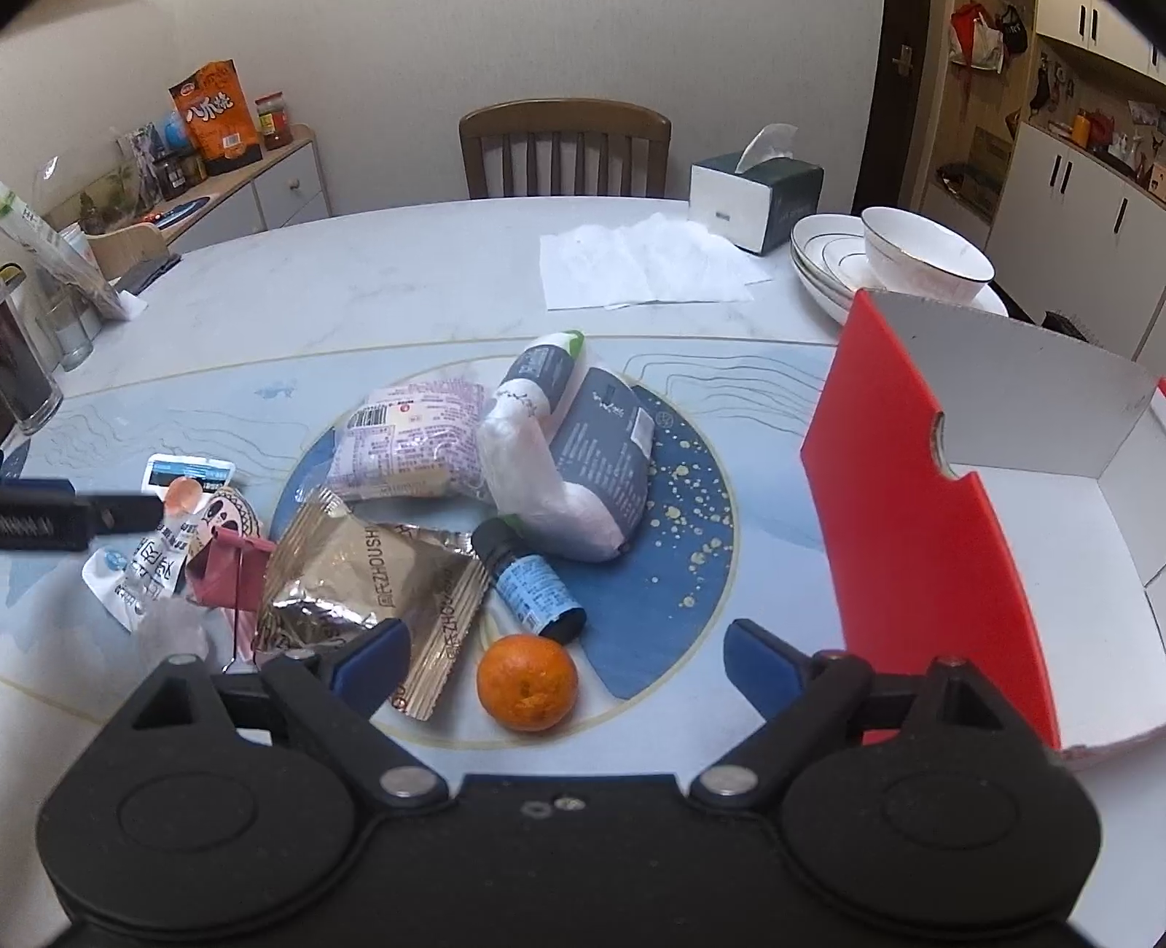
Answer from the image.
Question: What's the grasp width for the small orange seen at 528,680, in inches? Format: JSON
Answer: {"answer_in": 1.4}

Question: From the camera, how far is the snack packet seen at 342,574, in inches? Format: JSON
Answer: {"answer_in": 7.9}

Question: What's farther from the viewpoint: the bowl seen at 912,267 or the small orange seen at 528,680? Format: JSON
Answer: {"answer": "bowl"}

